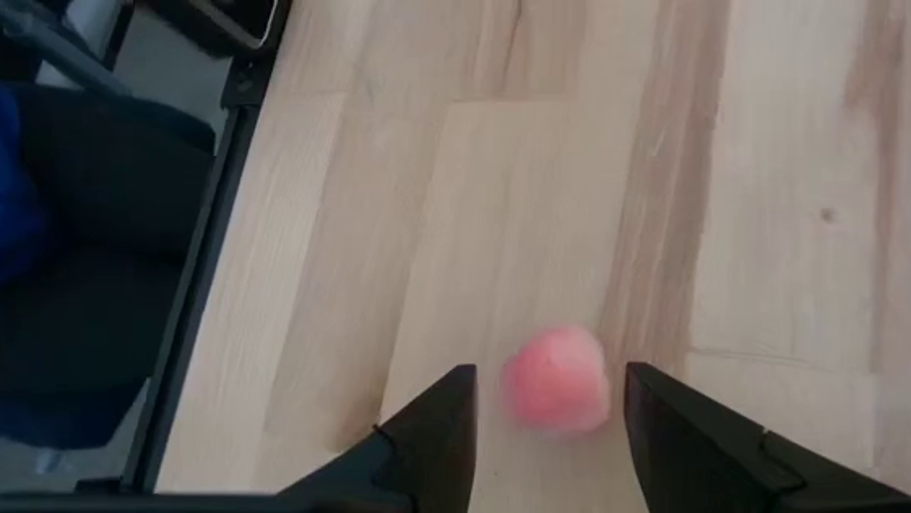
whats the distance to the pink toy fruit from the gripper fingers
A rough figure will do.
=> Distance is 3 cm.
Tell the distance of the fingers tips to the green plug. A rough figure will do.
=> This image doesn't seem to have a green plug in it.
